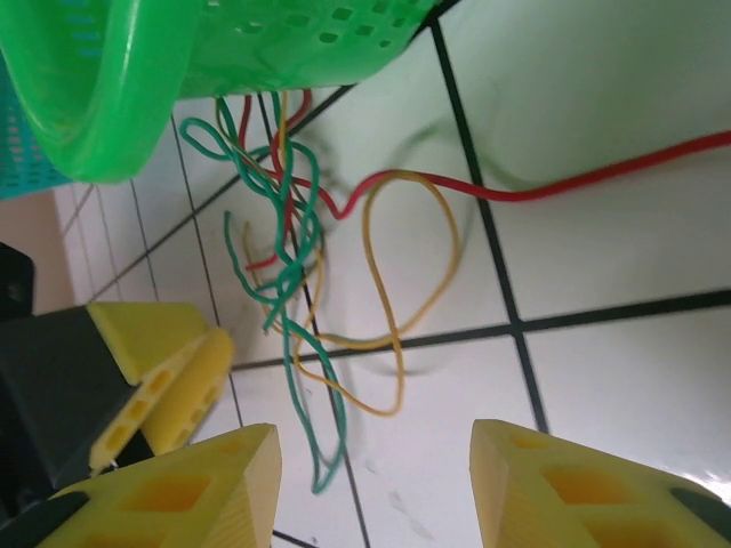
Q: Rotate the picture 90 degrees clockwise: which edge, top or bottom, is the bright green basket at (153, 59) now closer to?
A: top
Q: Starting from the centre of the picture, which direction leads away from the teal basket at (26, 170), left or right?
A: right
